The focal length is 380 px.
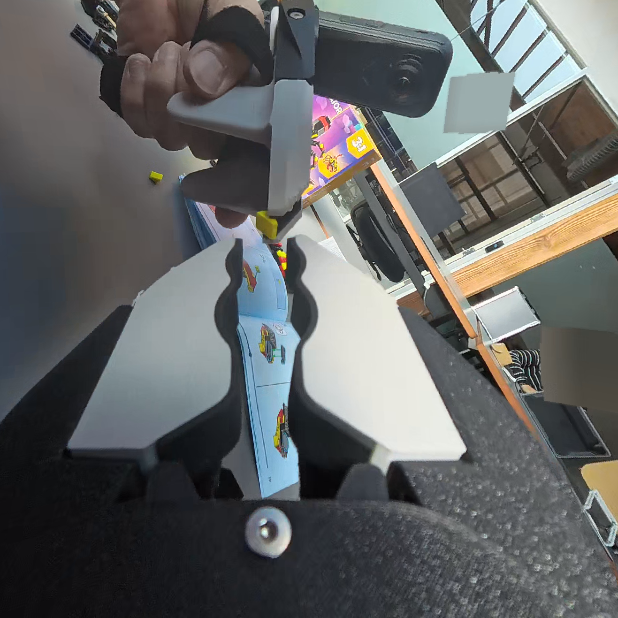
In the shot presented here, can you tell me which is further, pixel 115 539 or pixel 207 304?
pixel 207 304

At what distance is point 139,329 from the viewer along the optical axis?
0.08 meters

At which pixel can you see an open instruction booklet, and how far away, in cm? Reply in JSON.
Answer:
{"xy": [267, 380], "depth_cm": 28.3}

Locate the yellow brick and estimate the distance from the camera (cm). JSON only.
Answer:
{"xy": [267, 223], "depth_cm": 13.7}

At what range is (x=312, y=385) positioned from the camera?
0.08 m

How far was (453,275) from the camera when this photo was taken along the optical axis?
2600mm

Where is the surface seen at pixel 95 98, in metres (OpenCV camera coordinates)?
(-0.167, -0.165, 0.263)

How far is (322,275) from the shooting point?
10.6cm

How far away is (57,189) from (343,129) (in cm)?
41.3

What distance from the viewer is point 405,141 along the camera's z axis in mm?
3926

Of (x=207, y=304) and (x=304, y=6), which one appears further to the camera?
(x=304, y=6)

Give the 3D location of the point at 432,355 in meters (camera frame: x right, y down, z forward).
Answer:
(0.026, 0.009, 0.086)

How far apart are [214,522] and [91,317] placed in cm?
17.2

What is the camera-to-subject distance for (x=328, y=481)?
27.2cm

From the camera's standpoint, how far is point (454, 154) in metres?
3.70

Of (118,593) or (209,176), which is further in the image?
(209,176)

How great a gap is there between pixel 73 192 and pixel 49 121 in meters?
0.06

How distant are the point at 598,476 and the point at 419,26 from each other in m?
3.99

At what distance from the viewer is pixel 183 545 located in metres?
0.05
